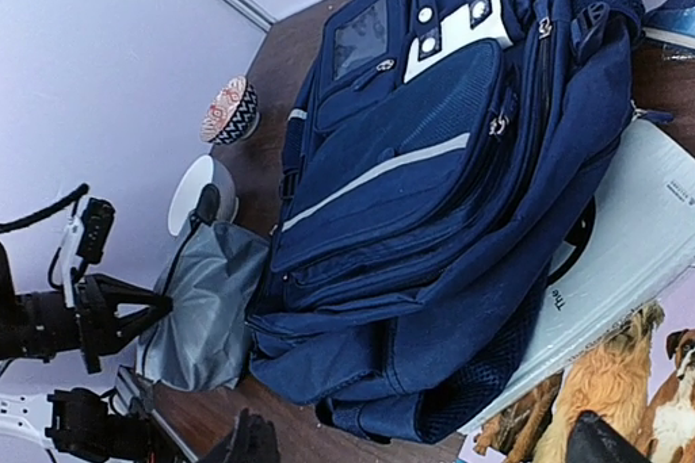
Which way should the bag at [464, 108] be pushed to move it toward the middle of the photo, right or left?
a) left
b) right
a
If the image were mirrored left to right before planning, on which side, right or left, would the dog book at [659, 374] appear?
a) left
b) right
a
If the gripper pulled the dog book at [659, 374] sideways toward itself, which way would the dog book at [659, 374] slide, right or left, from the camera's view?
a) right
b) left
b
